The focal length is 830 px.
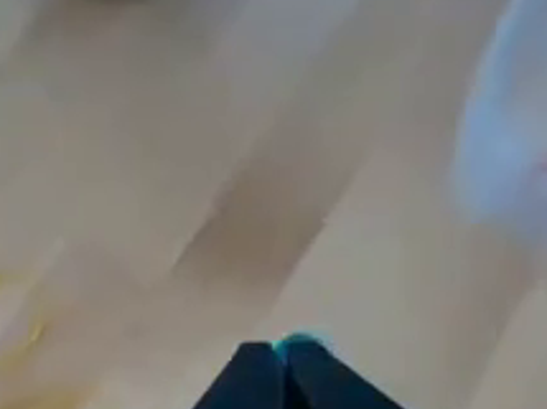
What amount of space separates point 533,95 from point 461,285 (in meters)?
0.114

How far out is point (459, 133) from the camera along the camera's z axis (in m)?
0.418

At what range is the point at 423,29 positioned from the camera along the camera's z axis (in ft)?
1.466

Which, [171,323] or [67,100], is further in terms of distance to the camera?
[67,100]

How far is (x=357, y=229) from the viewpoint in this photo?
1.276 feet

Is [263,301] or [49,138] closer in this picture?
[263,301]

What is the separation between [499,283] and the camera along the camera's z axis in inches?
15.03

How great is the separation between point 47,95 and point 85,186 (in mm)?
58

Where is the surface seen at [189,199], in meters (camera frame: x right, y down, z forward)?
(-0.041, -0.002, 0.390)

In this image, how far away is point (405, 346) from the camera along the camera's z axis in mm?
364

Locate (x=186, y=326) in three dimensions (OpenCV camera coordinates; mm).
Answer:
(-39, 54, 360)

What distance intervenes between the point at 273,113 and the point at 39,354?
165mm

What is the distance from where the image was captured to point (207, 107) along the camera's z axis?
414 millimetres

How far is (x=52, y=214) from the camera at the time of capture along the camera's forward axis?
1.245 ft

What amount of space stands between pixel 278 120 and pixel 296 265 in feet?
0.257

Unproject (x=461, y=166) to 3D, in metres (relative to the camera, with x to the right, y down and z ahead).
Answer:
(0.089, -0.018, 0.409)

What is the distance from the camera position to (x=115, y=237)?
377 mm

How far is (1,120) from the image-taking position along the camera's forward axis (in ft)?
1.317

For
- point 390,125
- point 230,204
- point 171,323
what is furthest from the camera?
point 390,125

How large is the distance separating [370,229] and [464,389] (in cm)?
8.3

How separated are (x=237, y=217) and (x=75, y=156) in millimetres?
85

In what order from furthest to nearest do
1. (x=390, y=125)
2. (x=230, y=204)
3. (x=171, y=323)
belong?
(x=390, y=125) > (x=230, y=204) > (x=171, y=323)
